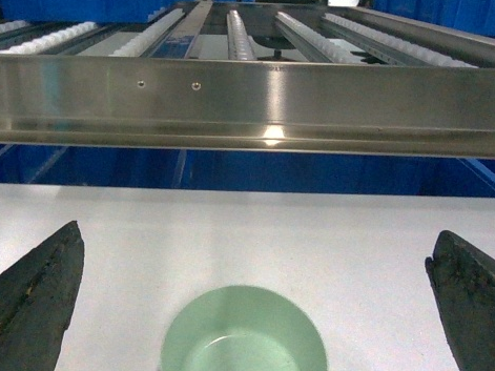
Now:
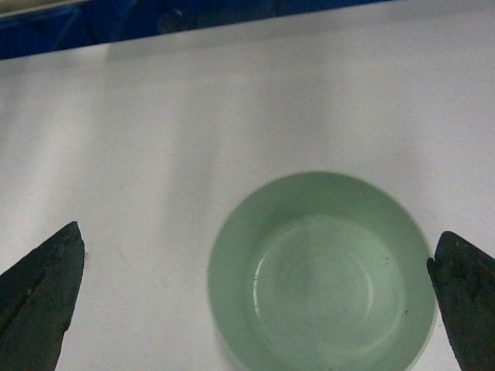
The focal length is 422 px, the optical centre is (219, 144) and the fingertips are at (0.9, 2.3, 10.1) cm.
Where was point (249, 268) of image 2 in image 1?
[183, 368]
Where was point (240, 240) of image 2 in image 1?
[182, 337]
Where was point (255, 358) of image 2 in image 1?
out of view
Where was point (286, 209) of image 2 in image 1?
[215, 319]
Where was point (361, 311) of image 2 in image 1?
out of view
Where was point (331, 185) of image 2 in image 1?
[255, 299]
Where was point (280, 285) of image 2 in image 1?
out of view
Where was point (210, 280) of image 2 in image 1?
[162, 360]
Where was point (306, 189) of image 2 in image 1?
[235, 302]
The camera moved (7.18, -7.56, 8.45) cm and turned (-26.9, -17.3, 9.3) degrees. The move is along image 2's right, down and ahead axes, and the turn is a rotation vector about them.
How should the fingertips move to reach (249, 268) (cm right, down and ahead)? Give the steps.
In image 1: (183, 368)
Lens distortion: small
With the camera's turn undone = (183, 368) rotated by (26.9, 17.3, -9.3) degrees = (329, 147)
Parallax in y = 147 − 268 = -121 px
Pixels from centre = 147 − 144 = 3 px
Depth = (focal length × move down − pixels from centre × move ahead) ÷ parallax = (422 × (-7.56) − 3 × 8.45) ÷ (-121) = (-3190.32 − 25.35) ÷ (-121) = -3215.67 ÷ (-121) = 26.6 cm
Right of the camera = (x − centre x) × depth ÷ focal length = (249 − 219) × 26.6 ÷ 422 = 1.9 cm
Down from the camera = (y − centre y) × depth ÷ focal length = (268 − 144) × 26.6 ÷ 422 = 7.8 cm
From the fingertips = (right, down, depth) − fingertips = (1.9, 7.8, 26.6) − (0.9, 2.3, 10.1) = (1.0, 5.5, 16.5) cm
Between the fingers? no
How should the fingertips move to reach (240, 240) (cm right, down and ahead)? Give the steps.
In image 1: (182, 337)
Lens distortion: small
With the camera's turn undone = (182, 337) rotated by (26.9, 17.3, -9.3) degrees = (324, 121)
Parallax in y = 121 − 240 = -119 px
Pixels from centre = 121 − 144 = -23 px
Depth = (focal length × move down − pixels from centre × move ahead) ÷ parallax = (422 × (-7.56) − (-23) × 8.45) ÷ (-119) = (-3190.32 − (-194.35)) ÷ (-119) = -2995.97 ÷ (-119) = 25.2 cm
Right of the camera = (x − centre x) × depth ÷ focal length = (240 − 219) × 25.2 ÷ 422 = 1.3 cm
Down from the camera = (y − centre y) × depth ÷ focal length = (240 − 144) × 25.2 ÷ 422 = 5.7 cm
From the fingertips = (right, down, depth) − fingertips = (1.3, 5.7, 25.2) − (0.9, 2.3, 10.1) = (0.4, 3.4, 15.1) cm
Between the fingers? no
